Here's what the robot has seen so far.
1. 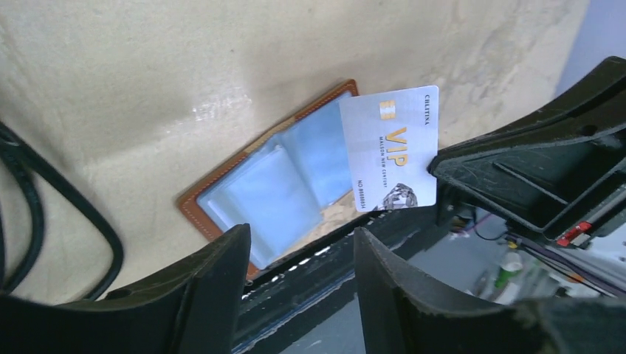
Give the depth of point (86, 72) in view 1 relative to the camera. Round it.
6 inches
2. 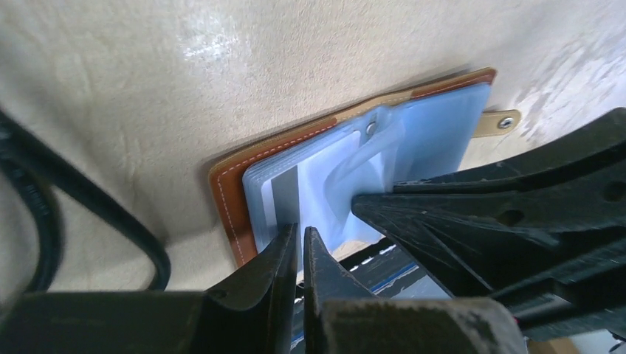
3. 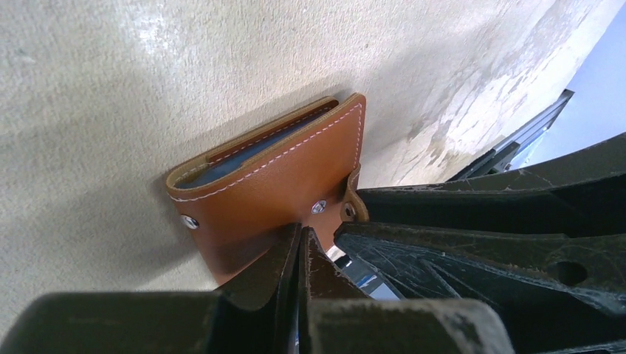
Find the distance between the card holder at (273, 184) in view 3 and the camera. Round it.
4 inches
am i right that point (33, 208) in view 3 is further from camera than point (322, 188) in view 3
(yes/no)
no
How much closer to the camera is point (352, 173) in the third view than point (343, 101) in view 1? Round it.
1 inch
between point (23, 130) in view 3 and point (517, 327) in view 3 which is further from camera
point (517, 327) in view 3
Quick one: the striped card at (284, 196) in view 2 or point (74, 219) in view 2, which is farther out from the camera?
the striped card at (284, 196) in view 2
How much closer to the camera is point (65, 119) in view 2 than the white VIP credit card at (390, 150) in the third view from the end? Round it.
4 inches
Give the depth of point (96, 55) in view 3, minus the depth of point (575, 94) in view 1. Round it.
-5 inches
